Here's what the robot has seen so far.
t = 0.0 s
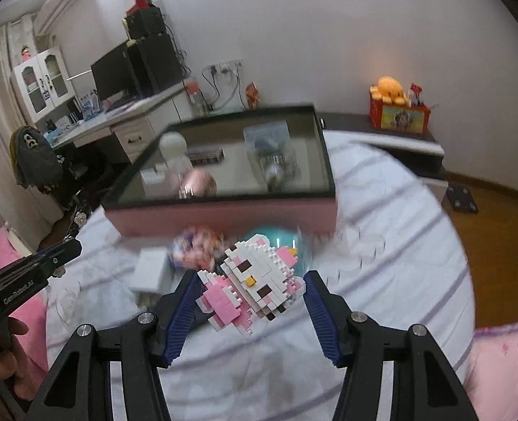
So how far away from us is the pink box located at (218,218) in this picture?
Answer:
It's 0.220 m away.
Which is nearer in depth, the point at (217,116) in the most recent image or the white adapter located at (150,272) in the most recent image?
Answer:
The white adapter located at (150,272) in the most recent image is in front.
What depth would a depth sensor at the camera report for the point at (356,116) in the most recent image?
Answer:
The point at (356,116) in the most recent image sits about 1.141 m away.
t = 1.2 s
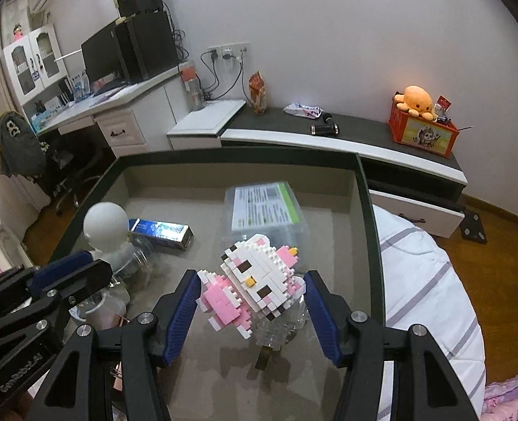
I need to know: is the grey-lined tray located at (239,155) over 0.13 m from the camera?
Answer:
yes
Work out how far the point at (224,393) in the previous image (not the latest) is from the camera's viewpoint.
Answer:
The camera is 0.123 m from the point at (224,393) in the previous image (not the latest).
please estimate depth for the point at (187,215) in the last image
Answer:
I'd say 0.232 m.
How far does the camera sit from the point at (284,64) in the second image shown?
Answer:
The camera is 0.952 m from the point at (284,64) in the second image shown.
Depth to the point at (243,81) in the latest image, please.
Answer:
The point at (243,81) in the latest image sits about 1.080 m away.
